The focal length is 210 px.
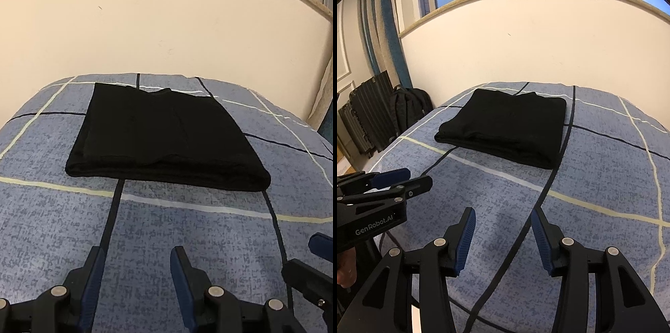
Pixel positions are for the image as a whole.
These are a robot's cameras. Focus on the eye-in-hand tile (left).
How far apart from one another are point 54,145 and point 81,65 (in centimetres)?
49.2

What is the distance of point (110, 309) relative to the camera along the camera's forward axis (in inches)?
4.14

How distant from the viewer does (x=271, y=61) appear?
58.7 centimetres

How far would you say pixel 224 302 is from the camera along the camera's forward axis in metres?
0.07

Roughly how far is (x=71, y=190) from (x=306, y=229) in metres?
0.25

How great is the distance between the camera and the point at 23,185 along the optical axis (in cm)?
16.8

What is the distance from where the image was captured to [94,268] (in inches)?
3.31

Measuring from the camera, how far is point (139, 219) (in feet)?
0.54

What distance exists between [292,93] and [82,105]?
0.73 meters

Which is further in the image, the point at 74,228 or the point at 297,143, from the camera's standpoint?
the point at 297,143

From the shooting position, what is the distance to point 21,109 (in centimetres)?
31.1

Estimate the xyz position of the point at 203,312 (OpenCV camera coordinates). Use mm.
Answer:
(16, 55, 65)

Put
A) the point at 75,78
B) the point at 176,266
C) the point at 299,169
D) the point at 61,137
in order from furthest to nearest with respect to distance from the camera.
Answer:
the point at 75,78
the point at 299,169
the point at 61,137
the point at 176,266

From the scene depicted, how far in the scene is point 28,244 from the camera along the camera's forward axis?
0.12m

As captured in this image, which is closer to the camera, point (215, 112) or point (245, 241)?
point (245, 241)

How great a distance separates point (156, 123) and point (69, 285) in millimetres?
202

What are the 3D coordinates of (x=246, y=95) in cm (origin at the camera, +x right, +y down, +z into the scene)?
(21.0, -18.7, 49.2)
